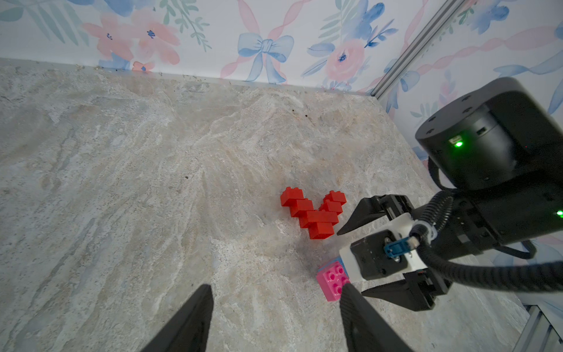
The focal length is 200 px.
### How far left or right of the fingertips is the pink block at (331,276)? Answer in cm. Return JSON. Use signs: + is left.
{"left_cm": -6.9}

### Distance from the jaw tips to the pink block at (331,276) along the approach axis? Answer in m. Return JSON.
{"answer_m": 0.109}

